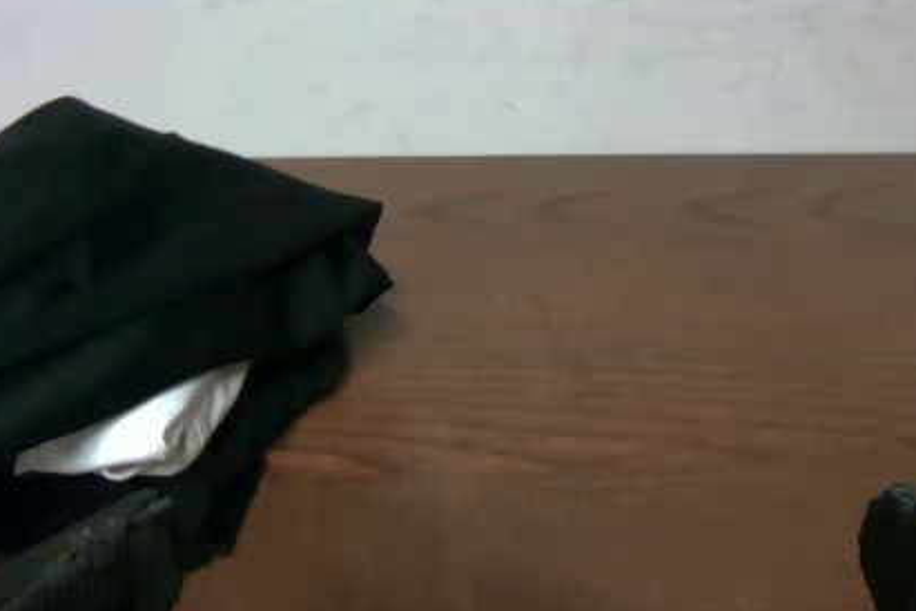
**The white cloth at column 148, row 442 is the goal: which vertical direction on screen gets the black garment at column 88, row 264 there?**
down

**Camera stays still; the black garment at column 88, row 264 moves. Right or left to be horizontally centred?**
right

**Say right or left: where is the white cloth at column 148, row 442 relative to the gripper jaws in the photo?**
left

